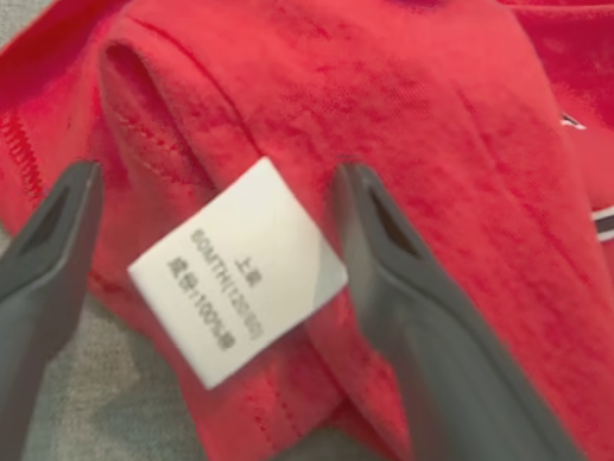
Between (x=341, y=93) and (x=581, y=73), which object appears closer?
(x=341, y=93)

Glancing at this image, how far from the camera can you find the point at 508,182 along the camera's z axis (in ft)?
0.364

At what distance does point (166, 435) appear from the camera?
12.4cm

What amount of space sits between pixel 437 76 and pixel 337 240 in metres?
0.035

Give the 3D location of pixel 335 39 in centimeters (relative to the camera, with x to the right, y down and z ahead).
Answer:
(0.6, -3.4, 10.2)

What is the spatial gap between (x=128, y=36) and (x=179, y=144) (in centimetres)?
2.0

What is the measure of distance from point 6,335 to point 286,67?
6.2 centimetres

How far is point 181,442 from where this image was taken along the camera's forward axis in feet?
0.409

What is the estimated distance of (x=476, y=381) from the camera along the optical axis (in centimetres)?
7.0

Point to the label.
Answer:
[238,267]

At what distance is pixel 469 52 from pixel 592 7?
0.098 meters

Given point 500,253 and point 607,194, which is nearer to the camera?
point 500,253

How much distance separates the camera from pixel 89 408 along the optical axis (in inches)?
4.73

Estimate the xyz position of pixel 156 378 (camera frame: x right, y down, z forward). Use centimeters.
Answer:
(-3.3, 3.2, 13.0)

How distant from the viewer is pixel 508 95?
0.112 metres

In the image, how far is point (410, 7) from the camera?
4.50 inches

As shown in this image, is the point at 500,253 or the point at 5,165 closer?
the point at 500,253

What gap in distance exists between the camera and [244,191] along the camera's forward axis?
3.68 inches
